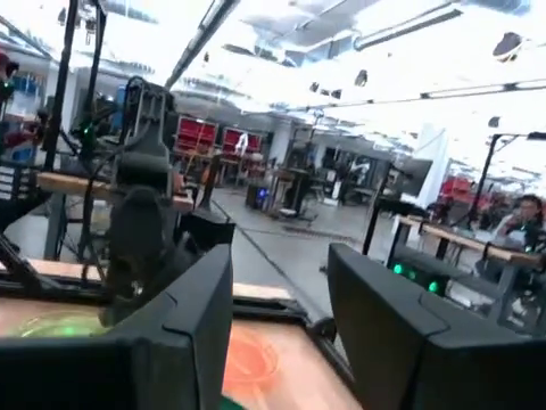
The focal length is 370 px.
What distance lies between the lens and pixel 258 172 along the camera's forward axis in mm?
5784

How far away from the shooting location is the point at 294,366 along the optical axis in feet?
1.997

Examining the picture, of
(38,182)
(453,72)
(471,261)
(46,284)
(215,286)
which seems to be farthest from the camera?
(453,72)

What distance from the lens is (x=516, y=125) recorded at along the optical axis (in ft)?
15.118

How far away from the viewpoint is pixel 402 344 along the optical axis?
0.220ft

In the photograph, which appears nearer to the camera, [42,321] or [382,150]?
[42,321]

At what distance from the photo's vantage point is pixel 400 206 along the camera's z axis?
3.945 metres

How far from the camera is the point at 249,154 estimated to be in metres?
5.735

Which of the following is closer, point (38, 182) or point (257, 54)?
point (38, 182)

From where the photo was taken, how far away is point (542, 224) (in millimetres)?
3259

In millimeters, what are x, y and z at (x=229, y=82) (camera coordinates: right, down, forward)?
(-673, -1858, 5554)

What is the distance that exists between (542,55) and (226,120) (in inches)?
152.39

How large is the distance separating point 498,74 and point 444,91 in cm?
65.3

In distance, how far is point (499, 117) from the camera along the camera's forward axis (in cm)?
472.2

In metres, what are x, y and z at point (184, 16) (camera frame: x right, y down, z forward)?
(-1.156, -2.464, 4.712)

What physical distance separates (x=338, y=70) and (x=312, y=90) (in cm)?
48.3

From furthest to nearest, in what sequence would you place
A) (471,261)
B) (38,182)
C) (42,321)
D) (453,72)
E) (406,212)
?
1. (453,72)
2. (406,212)
3. (471,261)
4. (38,182)
5. (42,321)

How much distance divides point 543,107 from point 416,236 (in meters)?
2.333

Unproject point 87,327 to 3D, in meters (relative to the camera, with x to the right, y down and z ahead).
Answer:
(-0.295, 0.194, 0.560)

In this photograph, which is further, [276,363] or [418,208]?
[418,208]

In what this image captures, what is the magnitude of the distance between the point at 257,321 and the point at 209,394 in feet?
2.253

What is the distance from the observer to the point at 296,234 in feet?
17.936

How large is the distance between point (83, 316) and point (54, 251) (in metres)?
1.646
